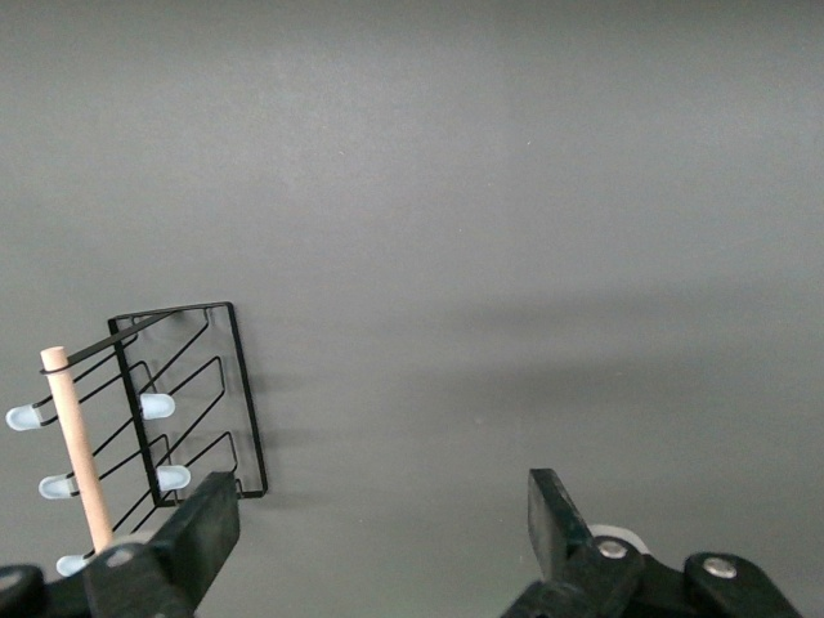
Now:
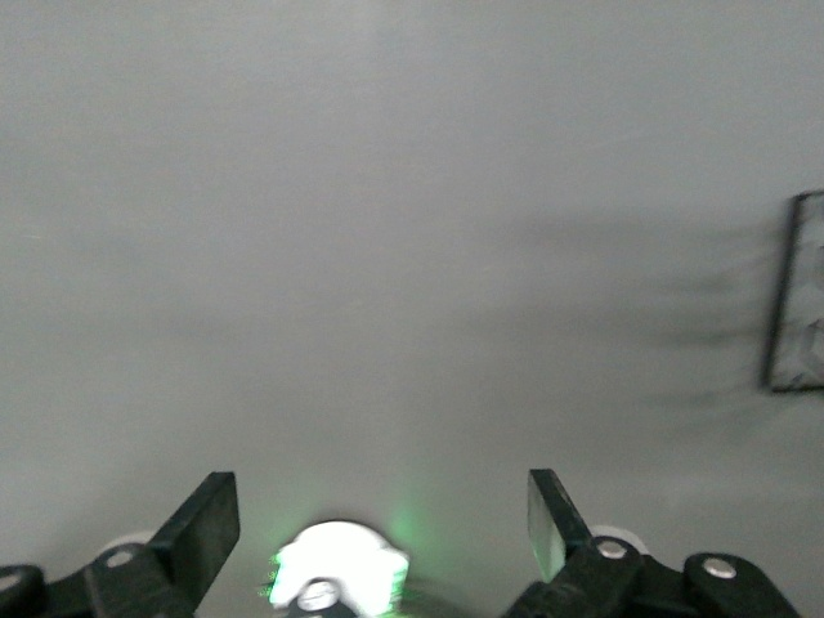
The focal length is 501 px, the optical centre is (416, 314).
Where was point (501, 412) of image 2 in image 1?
[635, 527]
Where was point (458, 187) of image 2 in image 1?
[589, 296]
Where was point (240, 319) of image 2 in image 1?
[349, 448]
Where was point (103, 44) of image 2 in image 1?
[228, 176]
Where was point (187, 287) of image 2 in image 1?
[292, 417]
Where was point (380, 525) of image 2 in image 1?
out of view
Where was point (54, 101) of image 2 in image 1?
[168, 232]
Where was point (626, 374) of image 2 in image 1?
[765, 474]
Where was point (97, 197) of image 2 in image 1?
[200, 327]
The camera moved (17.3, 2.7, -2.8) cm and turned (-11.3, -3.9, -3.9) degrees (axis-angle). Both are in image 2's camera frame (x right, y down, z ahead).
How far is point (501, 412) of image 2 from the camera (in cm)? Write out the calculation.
In image 1: (635, 527)
Lens distortion: small
With the camera's turn undone = (635, 527) rotated by (11.3, 3.9, 3.9) degrees = (650, 437)
Disparity in x = 650 - 501 = 149 px
Pixels from centre = 650 - 416 = 234 px
Depth = (focal length × move right - pixels from centre × move ahead) / disparity = (501 × 17.3 - 234 × (-2.8)) / 149 = (8667.3 - (-655.2)) / 149 = 9322.5 / 149 = 62.6 cm
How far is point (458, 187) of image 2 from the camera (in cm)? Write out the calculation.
In image 1: (589, 296)
Lens distortion: small
With the camera's turn undone = (589, 296) rotated by (11.3, 3.9, 3.9) degrees = (638, 207)
Disparity in x = 638 - 458 = 180 px
Pixels from centre = 638 - 416 = 222 px
Depth = (focal length × move right - pixels from centre × move ahead) / disparity = (501 × 17.3 - 222 × (-2.8)) / 180 = (8667.3 - (-621.6)) / 180 = 9288.9 / 180 = 51.6 cm
